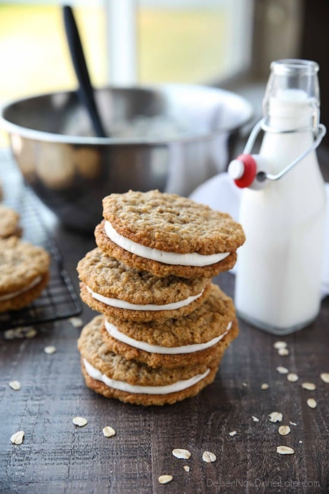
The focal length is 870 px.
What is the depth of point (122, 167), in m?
0.66
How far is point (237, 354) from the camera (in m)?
0.58
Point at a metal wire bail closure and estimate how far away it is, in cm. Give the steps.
Pixel: (267, 129)
Edge pixels: (243, 154), (325, 135)
Size in pixels = √((325 − 243)² + (154 − 135)²) = 84 px
Real size ≈ 5.5 cm
Depth = focal length × real size ÷ size in pixels = 870 × 5.5 ÷ 84 = 57.0 cm
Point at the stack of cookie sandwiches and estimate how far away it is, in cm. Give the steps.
Pixel: (157, 298)
Edge pixels: (142, 404), (171, 194)
Size in pixels = √((171 − 142)² + (404 − 194)²) = 212 px
Real size ≈ 12.5 cm
Depth = focal length × real size ÷ size in pixels = 870 × 12.5 ÷ 212 = 51.3 cm
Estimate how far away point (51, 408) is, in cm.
52.7
